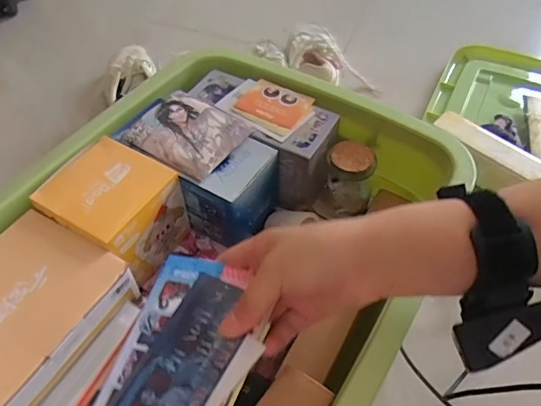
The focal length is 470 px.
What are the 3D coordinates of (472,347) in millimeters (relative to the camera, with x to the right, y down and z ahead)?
(125, 90, 286)

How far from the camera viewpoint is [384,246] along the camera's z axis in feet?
0.930

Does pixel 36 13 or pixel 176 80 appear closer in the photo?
pixel 176 80

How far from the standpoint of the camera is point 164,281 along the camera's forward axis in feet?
1.180

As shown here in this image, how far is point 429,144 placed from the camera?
44.3 cm

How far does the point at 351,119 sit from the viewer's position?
475mm

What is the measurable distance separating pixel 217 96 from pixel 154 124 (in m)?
0.078

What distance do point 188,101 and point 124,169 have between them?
10.3 centimetres

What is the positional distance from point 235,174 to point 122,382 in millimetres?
193

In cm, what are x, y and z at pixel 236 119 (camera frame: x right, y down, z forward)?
(-3.3, -8.2, 46.2)

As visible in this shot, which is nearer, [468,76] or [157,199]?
[157,199]

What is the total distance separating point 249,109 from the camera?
18.71 inches

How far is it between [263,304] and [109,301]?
13.5 cm

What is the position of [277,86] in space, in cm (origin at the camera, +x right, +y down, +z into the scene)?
(0.8, -12.3, 49.4)

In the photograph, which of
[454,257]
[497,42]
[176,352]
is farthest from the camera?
[497,42]

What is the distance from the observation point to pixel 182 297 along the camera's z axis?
1.134 ft

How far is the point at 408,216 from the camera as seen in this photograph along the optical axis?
28.9 cm

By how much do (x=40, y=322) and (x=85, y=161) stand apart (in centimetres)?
14.8

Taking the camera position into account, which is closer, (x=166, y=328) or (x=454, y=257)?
(x=454, y=257)

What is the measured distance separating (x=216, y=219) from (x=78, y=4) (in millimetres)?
979

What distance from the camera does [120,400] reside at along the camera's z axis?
0.302 meters

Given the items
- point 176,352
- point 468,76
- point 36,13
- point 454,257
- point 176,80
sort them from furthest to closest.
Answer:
point 36,13 > point 468,76 > point 176,80 > point 176,352 > point 454,257

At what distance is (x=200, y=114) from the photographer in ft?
1.518
